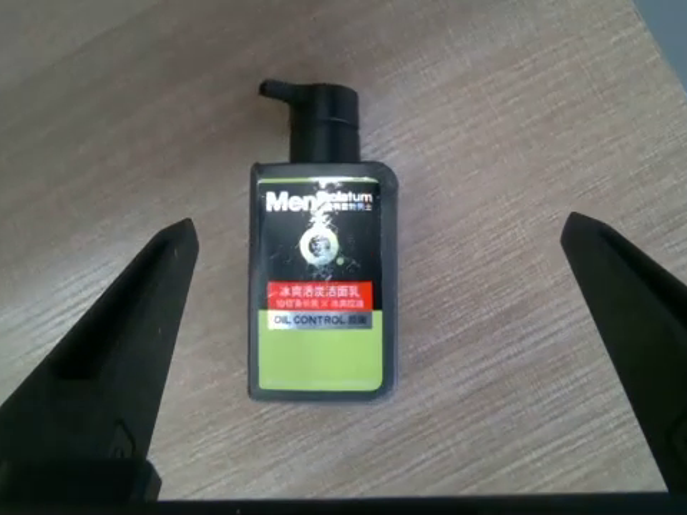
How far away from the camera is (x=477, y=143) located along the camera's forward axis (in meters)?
0.242

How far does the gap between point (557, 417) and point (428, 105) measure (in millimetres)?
175

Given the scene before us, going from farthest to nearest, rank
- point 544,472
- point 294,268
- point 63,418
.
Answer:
point 544,472, point 294,268, point 63,418

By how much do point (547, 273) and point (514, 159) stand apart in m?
0.061

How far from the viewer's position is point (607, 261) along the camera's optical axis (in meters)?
0.102

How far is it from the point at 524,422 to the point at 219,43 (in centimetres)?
25.8

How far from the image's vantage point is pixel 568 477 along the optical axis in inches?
9.34

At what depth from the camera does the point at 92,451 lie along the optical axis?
68 mm

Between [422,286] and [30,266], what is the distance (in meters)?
0.208

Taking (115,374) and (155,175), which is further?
(155,175)

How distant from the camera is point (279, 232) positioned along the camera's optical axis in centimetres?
18.9

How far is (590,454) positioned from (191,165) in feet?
0.842

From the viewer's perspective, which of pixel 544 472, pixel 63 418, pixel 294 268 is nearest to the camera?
pixel 63 418

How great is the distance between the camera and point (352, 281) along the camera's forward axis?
0.617ft

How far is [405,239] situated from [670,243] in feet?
0.426

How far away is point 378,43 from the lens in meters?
0.245

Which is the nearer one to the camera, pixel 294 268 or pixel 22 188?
pixel 294 268

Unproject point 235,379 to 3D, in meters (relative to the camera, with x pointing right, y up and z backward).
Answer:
(-0.055, -0.063, -0.240)

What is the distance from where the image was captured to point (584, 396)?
0.239 m

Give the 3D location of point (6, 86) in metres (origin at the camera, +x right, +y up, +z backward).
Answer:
(-0.187, 0.095, -0.254)

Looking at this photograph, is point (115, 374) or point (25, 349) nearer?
point (115, 374)

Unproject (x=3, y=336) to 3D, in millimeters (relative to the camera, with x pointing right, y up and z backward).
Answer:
(-179, -42, -243)

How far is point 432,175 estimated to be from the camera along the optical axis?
0.797 feet
